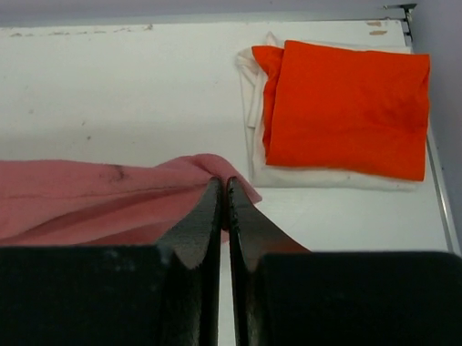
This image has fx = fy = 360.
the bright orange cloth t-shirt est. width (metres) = 0.236
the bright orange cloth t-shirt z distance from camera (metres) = 0.524
